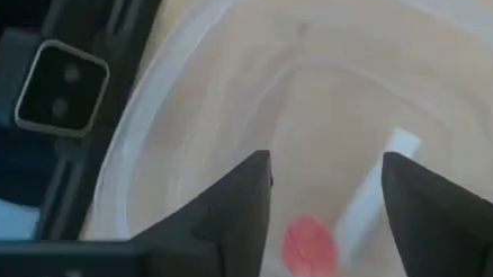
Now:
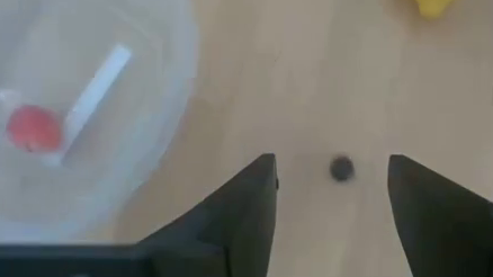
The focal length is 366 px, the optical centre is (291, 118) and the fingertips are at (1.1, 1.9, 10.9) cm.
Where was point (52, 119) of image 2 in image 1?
[323, 232]
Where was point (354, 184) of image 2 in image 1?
out of view
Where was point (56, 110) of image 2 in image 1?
[325, 223]
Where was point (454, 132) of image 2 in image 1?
out of view
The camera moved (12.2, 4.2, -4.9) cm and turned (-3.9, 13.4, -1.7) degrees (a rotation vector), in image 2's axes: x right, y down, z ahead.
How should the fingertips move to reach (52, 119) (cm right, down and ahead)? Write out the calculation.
Match in image 1: (323, 232)
Lens distortion: small
Corrected for the turn = (323, 232) rotated by (3.9, -13.4, 1.7) degrees = (234, 206)
Parallax in x = 234 − 52 = 182 px
Pixels from centre = 234 − 291 = -57 px
Depth = (focal length × move right − pixels from centre × move ahead) ÷ parallax = (366 × 12.2 − (-57) × (-4.9)) ÷ 182 = (4465.2 − 279.3) ÷ 182 = 4185.9 ÷ 182 = 23.0 cm
Right of the camera ≈ -15.2 cm
Down from the camera ≈ 0.1 cm
Offset = (right, down, depth) − fingertips = (-15.2, 0.1, 23.0) − (1.1, 1.9, 10.9) = (-16.3, -1.8, 12.1) cm
Would the fingertips close on that exact spot? no
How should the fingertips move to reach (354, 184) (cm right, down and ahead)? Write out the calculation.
Match in image 1: out of view, so can't triangulate
Depth by eye ≈ 23.1 cm
Right of the camera = (x − centre x) × depth ÷ focal length = (354 − 291) × 23.1 ÷ 366 = 4.0 cm
Down from the camera = (y − centre y) × depth ÷ focal length = (184 − 118) × 23.1 ÷ 366 = 4.2 cm
Offset = (right, down, depth) − fingertips = (4.0, 4.2, 23.1) − (1.1, 1.9, 10.9) = (2.9, 2.3, 12.2) cm
Would the fingertips close on that exact spot? no
